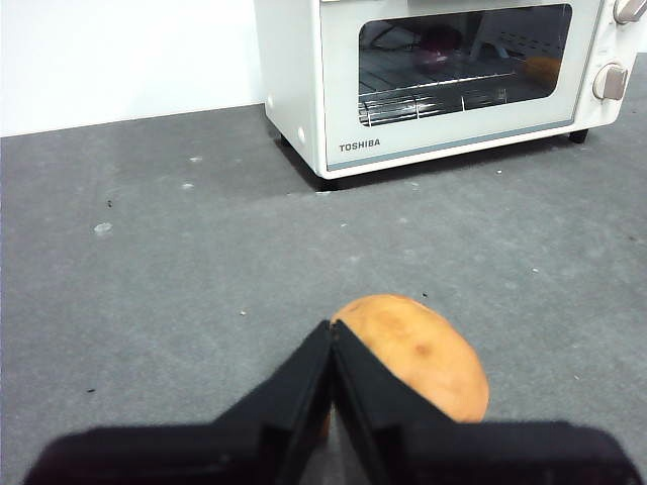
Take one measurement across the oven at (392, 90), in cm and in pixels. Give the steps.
True span ≈ 39.8 cm
Edge pixels: (263, 90), (625, 90)
Span in pixels = 625 - 263 = 362 px
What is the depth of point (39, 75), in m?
0.633
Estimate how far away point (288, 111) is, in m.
0.484
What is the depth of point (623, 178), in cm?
46.4
